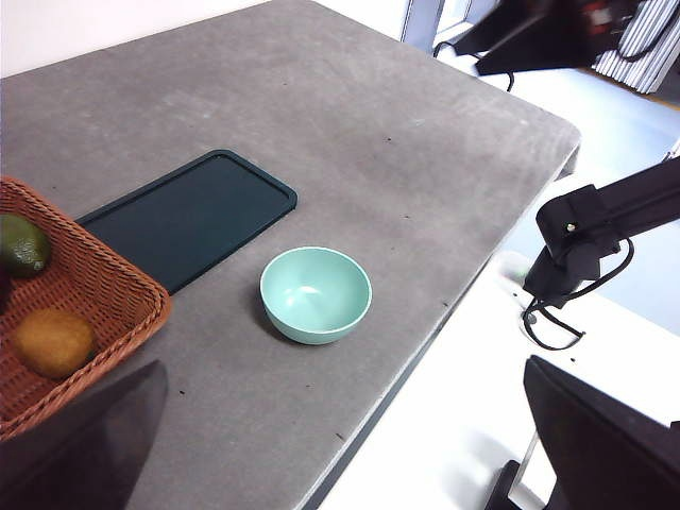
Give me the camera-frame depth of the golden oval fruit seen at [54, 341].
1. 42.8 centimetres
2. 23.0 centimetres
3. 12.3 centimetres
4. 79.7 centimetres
1.
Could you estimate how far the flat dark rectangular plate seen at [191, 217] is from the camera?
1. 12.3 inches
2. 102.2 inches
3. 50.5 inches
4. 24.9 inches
4.
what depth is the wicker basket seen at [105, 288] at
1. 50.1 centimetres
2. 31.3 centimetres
1.
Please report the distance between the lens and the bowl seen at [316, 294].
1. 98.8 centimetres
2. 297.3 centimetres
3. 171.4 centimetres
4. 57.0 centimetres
4.
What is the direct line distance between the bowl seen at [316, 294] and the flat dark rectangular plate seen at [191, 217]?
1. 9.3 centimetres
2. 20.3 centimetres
2.
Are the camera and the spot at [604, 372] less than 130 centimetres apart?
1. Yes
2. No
1.
